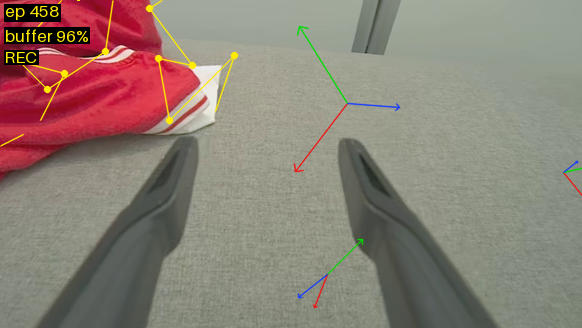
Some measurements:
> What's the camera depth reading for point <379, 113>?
33.4 centimeters.
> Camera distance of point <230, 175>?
24.9 centimeters.
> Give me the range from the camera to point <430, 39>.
77.8 centimeters.
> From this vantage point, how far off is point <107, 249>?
6.8 centimeters.
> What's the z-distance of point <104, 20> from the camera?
27.2 centimeters.
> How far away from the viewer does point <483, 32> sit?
77.2 centimeters.
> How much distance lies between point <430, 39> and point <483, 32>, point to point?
11.1 centimeters.
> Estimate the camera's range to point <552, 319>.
21.1 centimeters.
